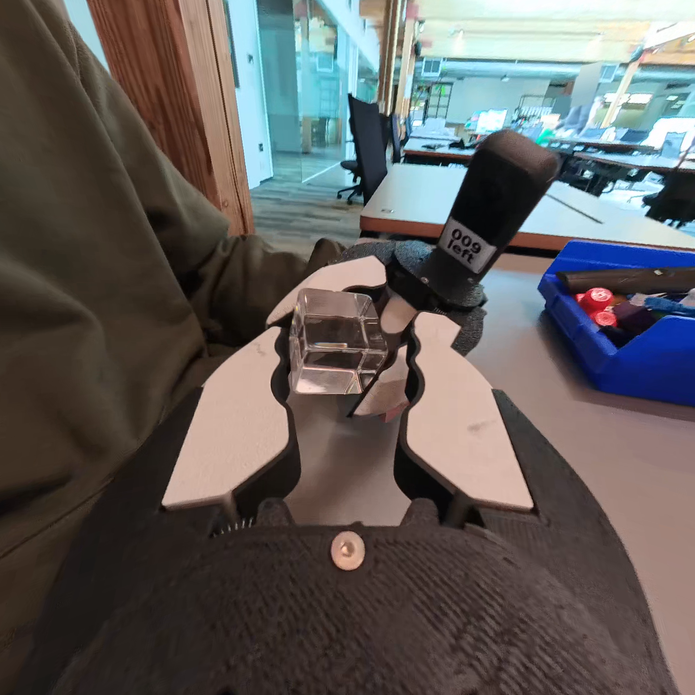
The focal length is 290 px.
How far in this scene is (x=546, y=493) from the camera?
6.3 cm

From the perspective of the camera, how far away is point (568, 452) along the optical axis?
256 millimetres

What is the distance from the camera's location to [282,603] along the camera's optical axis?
0.144 feet

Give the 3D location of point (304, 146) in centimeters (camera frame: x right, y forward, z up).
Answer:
(-73.4, 499.1, 344.2)

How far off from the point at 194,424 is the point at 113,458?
0.146m

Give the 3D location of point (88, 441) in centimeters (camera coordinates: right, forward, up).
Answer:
(-15.7, 17.6, -5.7)

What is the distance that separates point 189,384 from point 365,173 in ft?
3.589

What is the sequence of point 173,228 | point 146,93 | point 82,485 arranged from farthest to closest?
point 146,93
point 173,228
point 82,485

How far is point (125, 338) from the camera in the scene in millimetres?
238

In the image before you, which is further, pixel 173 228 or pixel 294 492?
pixel 173 228

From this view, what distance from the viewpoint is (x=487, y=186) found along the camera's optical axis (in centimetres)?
16.9

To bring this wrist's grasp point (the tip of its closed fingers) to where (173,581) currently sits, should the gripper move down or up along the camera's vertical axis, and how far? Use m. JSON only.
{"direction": "down", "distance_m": 0.045}

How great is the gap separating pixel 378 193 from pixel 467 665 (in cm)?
102.7

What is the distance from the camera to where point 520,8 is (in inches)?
164.09

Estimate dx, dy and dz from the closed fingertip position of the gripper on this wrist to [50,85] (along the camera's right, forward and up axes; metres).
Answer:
(-0.212, 0.064, 0.179)

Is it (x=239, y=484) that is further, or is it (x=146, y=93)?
(x=146, y=93)

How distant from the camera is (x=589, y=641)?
0.041 meters

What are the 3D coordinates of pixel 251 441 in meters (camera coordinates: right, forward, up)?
(-0.024, 0.074, -0.024)

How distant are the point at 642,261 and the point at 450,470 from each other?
0.532 meters

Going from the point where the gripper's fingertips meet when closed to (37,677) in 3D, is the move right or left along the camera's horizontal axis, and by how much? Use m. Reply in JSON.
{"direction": "left", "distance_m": 0.043}

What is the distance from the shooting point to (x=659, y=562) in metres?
0.193

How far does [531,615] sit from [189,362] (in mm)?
299

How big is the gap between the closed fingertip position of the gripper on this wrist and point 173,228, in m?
0.266

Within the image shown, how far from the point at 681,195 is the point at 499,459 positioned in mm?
3772

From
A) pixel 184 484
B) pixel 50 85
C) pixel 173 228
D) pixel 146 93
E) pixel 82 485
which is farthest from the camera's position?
pixel 146 93

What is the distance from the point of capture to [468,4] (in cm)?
426.5

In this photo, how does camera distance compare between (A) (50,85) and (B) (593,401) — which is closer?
(A) (50,85)
